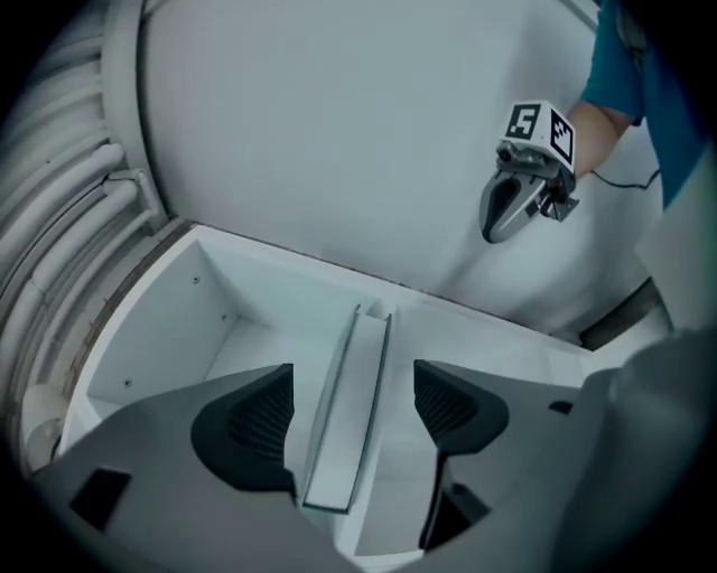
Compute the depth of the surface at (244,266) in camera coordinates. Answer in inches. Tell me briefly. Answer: That's 8.6 inches.
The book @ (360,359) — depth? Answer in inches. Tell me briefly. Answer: Roughly 4.7 inches from the viewpoint.
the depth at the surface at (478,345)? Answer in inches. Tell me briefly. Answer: It's about 9.6 inches away.
